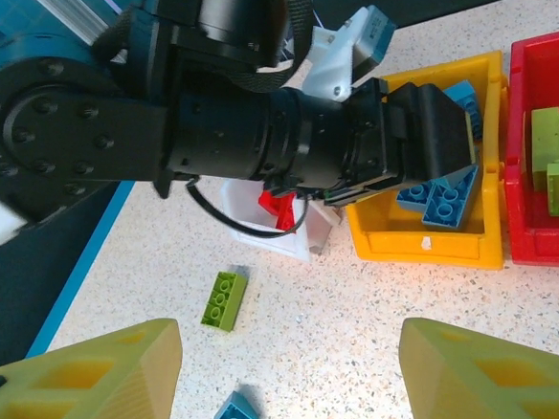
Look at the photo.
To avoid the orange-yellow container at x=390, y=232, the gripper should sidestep left.
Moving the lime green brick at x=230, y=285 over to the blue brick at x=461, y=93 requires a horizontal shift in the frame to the right.
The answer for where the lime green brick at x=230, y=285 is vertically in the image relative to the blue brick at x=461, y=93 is down.
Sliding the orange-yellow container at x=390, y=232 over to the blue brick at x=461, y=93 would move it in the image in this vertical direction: up.
